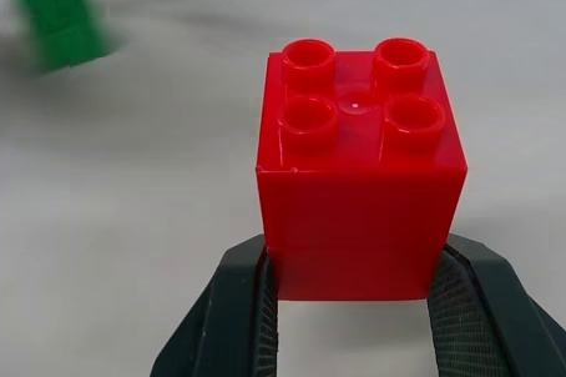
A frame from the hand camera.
The camera is separated from the block at (363, 166) by 3 inches.
The physical length of the block at (363, 166) comes to roughly 2 inches.
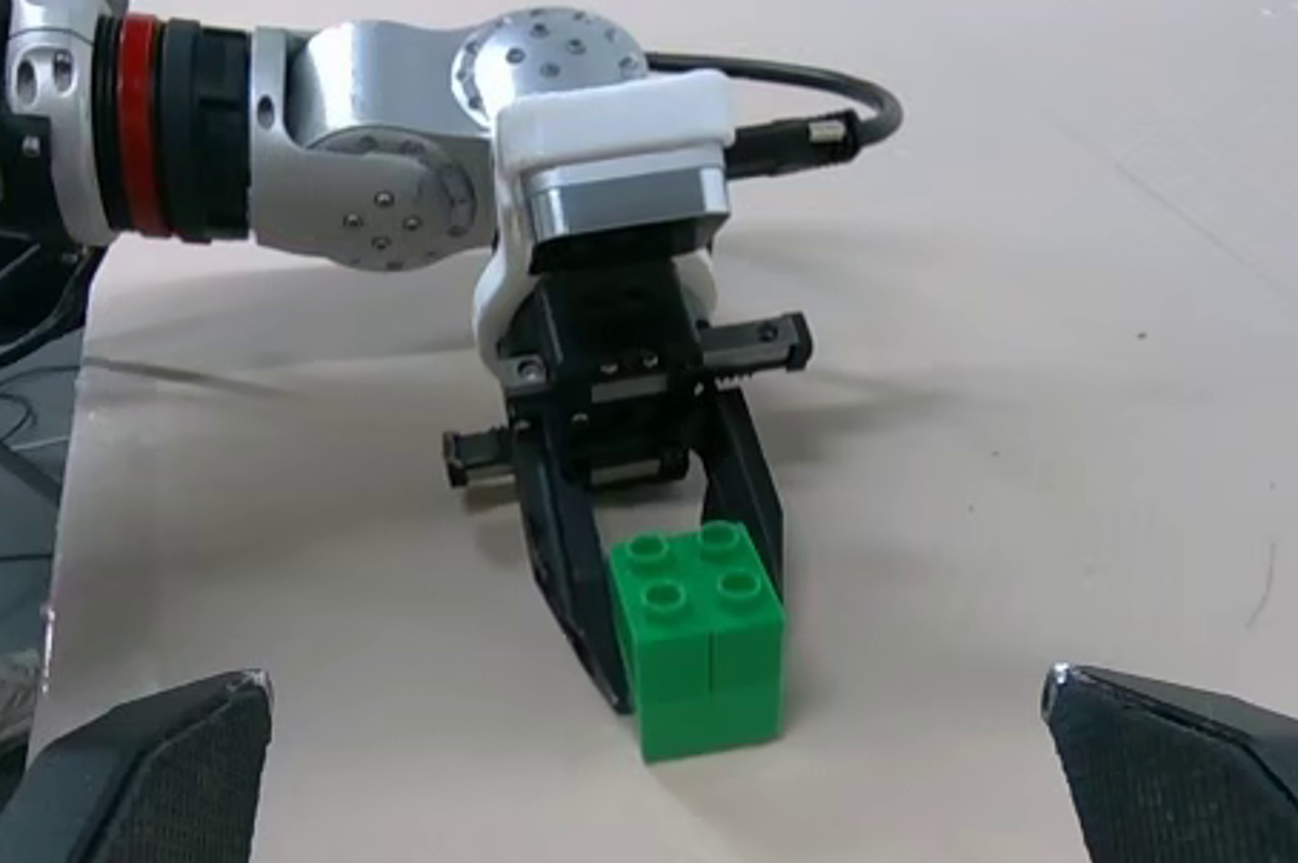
The camera is separated from the block at (701, 624) by 9 inches.
